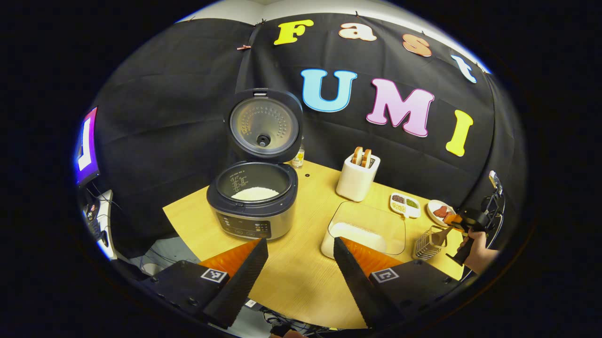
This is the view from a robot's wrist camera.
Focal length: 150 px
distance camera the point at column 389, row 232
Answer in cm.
~40.2cm

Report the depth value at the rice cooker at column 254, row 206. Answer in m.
~0.297m

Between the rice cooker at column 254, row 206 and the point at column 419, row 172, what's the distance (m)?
~0.877m

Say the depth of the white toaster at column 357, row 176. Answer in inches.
~20.2in

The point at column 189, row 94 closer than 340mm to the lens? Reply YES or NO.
NO

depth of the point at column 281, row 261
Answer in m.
~0.306m

